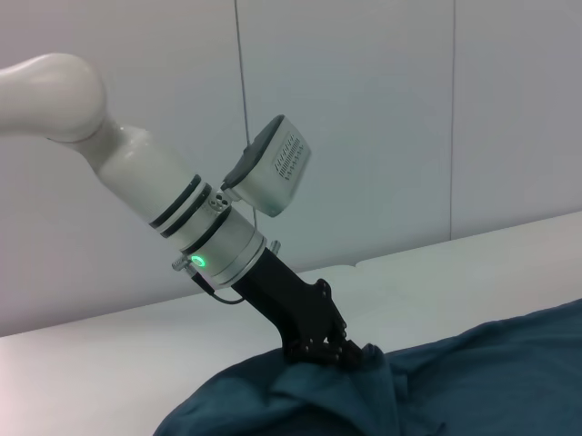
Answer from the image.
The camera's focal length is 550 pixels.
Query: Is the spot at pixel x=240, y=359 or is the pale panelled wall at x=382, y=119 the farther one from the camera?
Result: The more distant is the pale panelled wall at x=382, y=119.
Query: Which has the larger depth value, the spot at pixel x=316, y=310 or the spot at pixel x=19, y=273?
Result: The spot at pixel x=19, y=273, by depth.
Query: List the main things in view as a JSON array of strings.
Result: ["robot arm", "black gripper", "grey device mounted on the arm", "dark teal cloth", "white surface", "pale panelled wall"]
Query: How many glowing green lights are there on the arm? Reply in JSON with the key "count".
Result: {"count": 1}
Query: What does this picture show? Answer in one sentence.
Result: A white robot arm with a black gripper reaches down to a dark teal cloth on a white surface, in front of a pale panelled wall.
